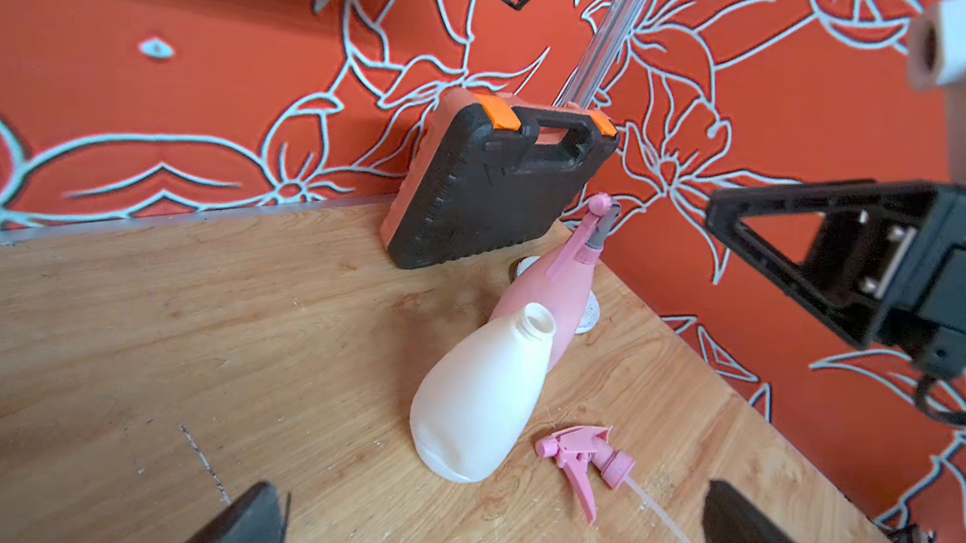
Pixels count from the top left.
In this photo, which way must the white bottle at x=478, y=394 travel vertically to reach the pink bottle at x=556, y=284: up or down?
up
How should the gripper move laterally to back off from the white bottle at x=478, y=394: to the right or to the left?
right
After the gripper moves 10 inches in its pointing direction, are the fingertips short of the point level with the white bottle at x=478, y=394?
no
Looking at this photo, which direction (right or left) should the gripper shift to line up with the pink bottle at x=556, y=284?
right
